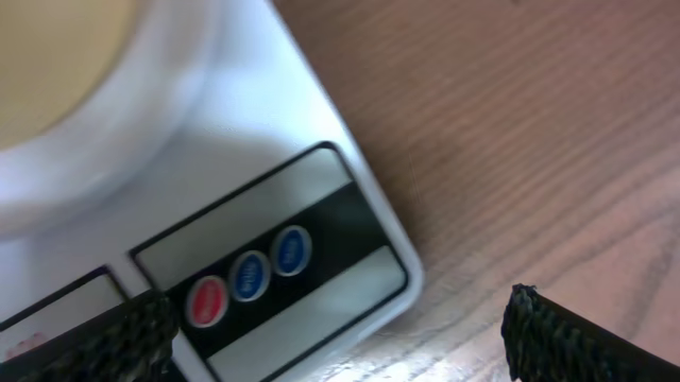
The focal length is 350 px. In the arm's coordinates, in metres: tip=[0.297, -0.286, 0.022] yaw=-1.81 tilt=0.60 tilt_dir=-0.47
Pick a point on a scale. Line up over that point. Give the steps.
Scale: pixel (251, 226)
Going straight down, the gripper lands at: (332, 304)
Error right in the image ≈ -0.025 m
Error up in the image ≈ 0.024 m
Image right, in the arm's axes = (cos(yaw), sin(yaw)) = (cos(-1.81), sin(-1.81)) = (-0.237, -0.972)
Image up, in the arm's axes = (-sin(yaw), cos(yaw)) = (0.972, -0.237)
Move = error right × image right + error up × image up = -0.025 × (-0.237, -0.972) + 0.024 × (0.972, -0.237) = (0.029, 0.019) m
Goal = tip + move = (0.297, -0.286) + (0.029, 0.019) = (0.326, -0.267) m
Distance to move = √(0.029² + 0.019²) = 0.035 m
Lined up before moving (within 0.02 m)? 0.035 ≥ 0.02, so no
